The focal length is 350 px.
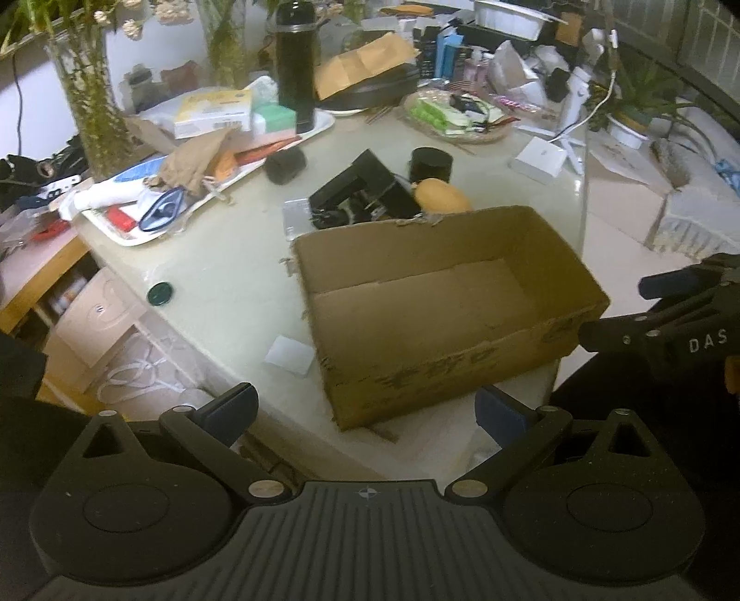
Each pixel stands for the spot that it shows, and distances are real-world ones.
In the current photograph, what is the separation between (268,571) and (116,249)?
0.458 metres

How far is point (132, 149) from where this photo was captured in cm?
41.2

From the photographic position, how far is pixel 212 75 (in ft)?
1.534

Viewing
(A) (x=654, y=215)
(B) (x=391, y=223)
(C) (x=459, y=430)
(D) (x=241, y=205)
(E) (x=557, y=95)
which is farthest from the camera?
(A) (x=654, y=215)

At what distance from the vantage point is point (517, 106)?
2.176 ft

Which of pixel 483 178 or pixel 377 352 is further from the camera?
pixel 483 178

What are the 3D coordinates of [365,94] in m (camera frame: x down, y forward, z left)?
(-0.398, 0.550, 0.003)

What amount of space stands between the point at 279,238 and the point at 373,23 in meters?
0.707

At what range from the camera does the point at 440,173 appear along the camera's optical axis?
0.421m

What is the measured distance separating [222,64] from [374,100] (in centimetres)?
29.7

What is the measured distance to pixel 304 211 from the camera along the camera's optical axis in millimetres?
390

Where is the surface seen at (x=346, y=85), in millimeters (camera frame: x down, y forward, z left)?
(-392, 514, 36)

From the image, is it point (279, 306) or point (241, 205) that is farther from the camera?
point (241, 205)

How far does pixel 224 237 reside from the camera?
372mm

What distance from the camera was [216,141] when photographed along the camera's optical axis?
1.189 feet

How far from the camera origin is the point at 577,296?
26.2cm

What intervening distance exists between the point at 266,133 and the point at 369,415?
444 mm

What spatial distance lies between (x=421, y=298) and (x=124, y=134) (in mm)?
506

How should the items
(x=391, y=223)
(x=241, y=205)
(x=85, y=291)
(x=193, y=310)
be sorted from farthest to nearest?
(x=85, y=291) > (x=241, y=205) > (x=193, y=310) > (x=391, y=223)

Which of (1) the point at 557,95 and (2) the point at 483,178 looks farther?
(1) the point at 557,95

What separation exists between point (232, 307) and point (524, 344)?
0.256 m

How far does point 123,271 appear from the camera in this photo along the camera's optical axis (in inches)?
13.17

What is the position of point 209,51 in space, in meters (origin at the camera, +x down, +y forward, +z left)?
(-0.449, 0.427, 0.275)
